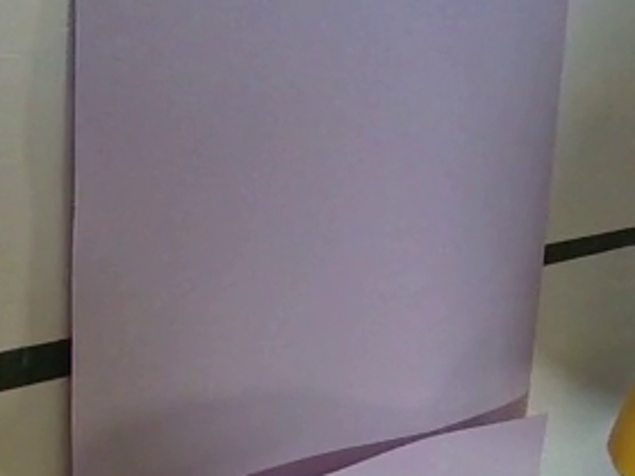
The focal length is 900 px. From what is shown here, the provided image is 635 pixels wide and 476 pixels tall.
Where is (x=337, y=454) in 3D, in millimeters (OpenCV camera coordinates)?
(3, 31, 128)

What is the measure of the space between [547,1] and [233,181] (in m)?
0.080

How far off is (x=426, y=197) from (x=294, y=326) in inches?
1.31

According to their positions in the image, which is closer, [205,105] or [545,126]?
[205,105]

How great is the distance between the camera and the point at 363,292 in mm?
129

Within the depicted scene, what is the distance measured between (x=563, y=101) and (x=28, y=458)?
11.9 centimetres

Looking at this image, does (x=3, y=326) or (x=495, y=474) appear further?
(x=495, y=474)

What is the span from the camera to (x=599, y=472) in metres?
0.205

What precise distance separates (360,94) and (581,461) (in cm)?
11.1

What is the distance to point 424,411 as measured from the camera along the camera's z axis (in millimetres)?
145

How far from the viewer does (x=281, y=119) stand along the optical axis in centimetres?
11.2

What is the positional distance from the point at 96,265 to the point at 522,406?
0.105 meters

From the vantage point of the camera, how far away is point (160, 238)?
99mm

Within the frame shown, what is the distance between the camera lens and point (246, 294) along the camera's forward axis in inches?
4.35

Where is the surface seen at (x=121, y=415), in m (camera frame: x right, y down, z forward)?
(-0.022, 0.020, 0.097)

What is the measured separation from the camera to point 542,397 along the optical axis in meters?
0.178

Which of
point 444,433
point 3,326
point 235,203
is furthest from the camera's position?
point 444,433

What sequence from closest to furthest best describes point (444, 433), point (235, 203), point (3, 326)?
point (3, 326)
point (235, 203)
point (444, 433)

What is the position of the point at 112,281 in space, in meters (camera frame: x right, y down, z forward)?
(-0.022, 0.005, 0.094)

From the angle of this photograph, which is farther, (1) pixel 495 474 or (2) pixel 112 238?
(1) pixel 495 474

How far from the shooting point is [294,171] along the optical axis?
115 millimetres

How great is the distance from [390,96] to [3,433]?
71 millimetres

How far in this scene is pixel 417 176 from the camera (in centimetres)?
13.6
